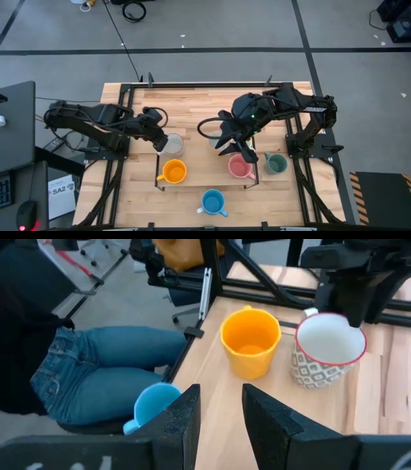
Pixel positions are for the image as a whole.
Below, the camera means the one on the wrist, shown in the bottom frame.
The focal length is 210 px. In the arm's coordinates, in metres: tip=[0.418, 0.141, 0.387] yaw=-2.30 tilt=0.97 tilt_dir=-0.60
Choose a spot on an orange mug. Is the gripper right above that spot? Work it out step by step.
Orange mug: at (250, 341)
Where the gripper would land: (239, 460)
Gap right in the picture ≈ 0.037 m
Gap up in the picture ≈ 0.184 m
Picture right, in the arm's axes = (cos(yaw), sin(yaw)) = (cos(-2.30), sin(-2.30)) = (-0.666, -0.746)
Picture up, in the arm's axes = (-sin(yaw), cos(yaw)) = (0.746, -0.666)
Move = gap right * picture right + gap up * picture up = 0.037 * (-0.666, -0.746) + 0.184 * (0.746, -0.666) = (0.113, -0.150) m
New position = tip + move = (0.418, 0.141) + (0.113, -0.150) = (0.531, -0.009) m
Distance to move = sqrt(0.113^2 + (-0.150)^2) = 0.188 m
Lined up (within 0.02 m)? 0.188 >= 0.02, so no
